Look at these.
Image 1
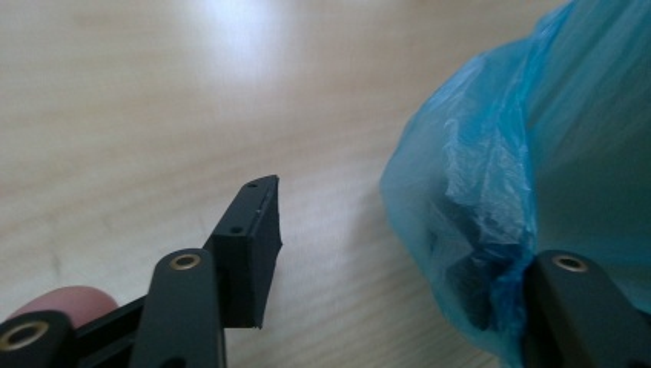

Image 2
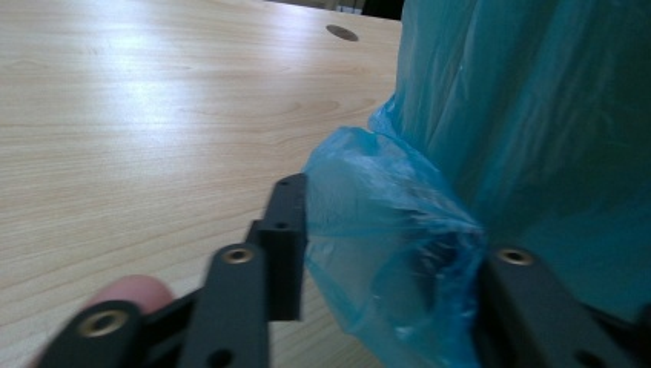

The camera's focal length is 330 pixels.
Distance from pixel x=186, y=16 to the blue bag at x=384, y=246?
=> About 36.3 cm
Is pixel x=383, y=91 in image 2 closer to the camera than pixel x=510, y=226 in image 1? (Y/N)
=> N
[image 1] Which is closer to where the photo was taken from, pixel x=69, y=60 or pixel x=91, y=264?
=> Pixel x=91, y=264
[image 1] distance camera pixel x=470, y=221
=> About 7.4 cm
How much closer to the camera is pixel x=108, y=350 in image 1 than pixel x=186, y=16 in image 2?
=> 28.1 cm
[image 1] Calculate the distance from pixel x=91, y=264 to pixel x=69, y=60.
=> About 10.4 cm
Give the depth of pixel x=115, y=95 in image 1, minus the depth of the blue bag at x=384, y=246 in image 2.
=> 7.5 cm
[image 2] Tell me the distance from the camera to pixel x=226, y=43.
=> About 32.9 cm
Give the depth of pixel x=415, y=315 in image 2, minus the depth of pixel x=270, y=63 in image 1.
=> -10.5 cm
